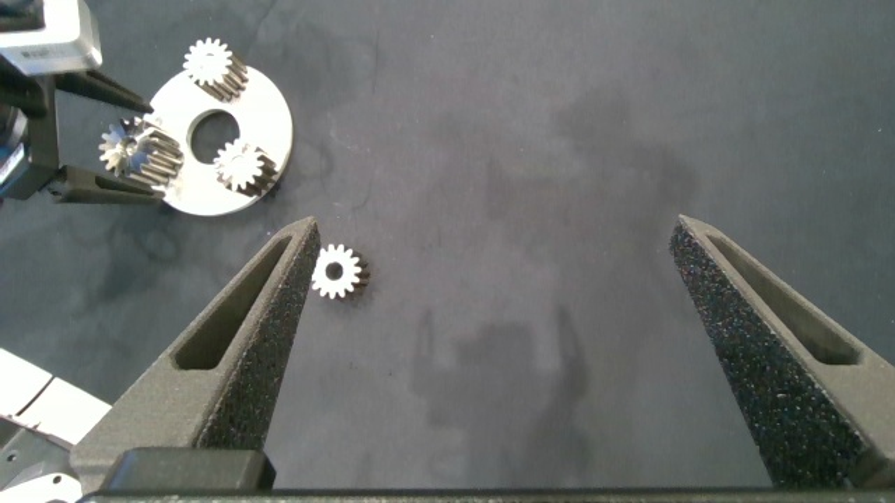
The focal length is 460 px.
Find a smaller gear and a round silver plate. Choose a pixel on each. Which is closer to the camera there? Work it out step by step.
Smaller gear: pixel (340, 278), depth ~ 34.6 cm
Round silver plate: pixel (197, 194), depth ~ 38.7 cm
Compare the depths: 34.6 < 38.7
Closer: smaller gear
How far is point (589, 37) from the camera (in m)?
0.379
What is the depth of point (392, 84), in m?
0.391
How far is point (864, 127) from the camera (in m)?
0.347
